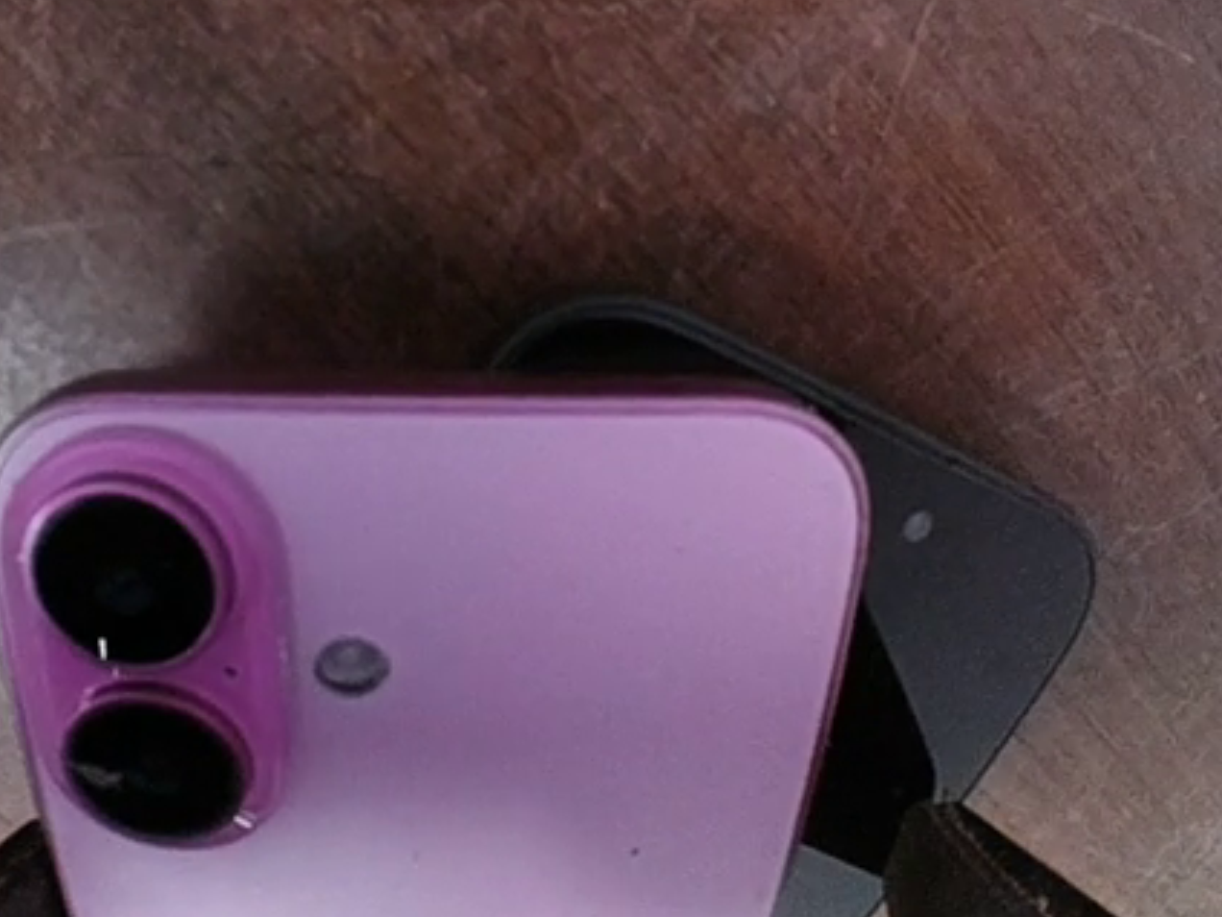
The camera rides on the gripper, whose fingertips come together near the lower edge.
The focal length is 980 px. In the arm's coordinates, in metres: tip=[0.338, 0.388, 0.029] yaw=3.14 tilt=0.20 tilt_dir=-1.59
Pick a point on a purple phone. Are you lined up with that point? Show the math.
Purple phone: pixel (494, 719)
Going straight down, the gripper lands at: (493, 886)
Error right in the image ≈ 0.000 m
Error up in the image ≈ 0.030 m
Image right, in the arm's axes = (cos(yaw), sin(yaw)) = (cos(3.14), sin(3.14)) = (-1.000, 0.002)
Image up, in the arm's axes = (-sin(yaw), cos(yaw)) = (-0.002, -1.000)
Move = error right × image right + error up × image up = 0.000 × (-1.000, 0.002) + 0.030 × (-0.002, -1.000) = (0.000, -0.030) m
New position = tip + move = (0.338, 0.388) + (0.000, -0.030) = (0.338, 0.358) m
Distance to move = √(0.000² + (-0.030)²) = 0.030 m
Lined up (within 0.02 m)? 0.030 ≥ 0.02, so no
